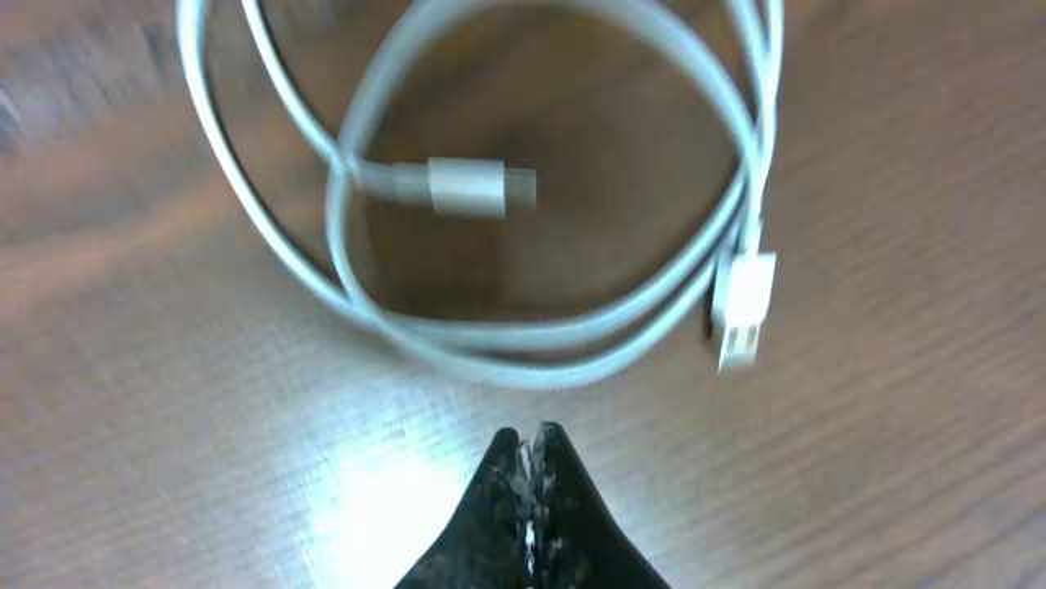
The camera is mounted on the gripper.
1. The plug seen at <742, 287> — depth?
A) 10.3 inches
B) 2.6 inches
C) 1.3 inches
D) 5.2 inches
D) 5.2 inches
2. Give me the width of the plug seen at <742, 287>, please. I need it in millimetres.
14 millimetres
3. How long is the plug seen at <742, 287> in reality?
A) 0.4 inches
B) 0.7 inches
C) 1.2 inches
C) 1.2 inches
